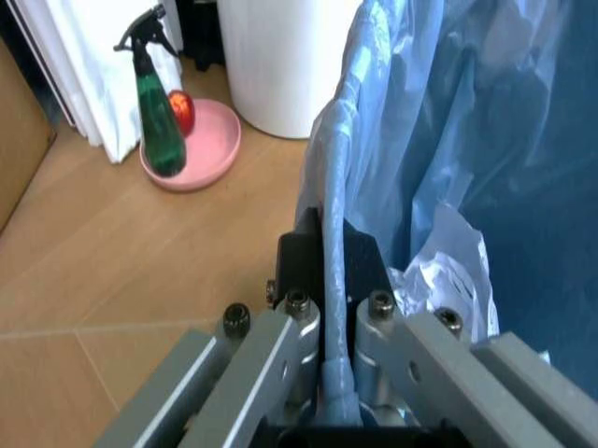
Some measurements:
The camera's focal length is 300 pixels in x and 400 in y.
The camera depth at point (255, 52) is 0.58 m.
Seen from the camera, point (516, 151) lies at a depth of 0.20 m.
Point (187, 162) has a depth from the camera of 0.63 m.
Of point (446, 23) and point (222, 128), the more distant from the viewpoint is point (222, 128).
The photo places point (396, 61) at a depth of 0.17 m.
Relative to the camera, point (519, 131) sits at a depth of 0.19 m.
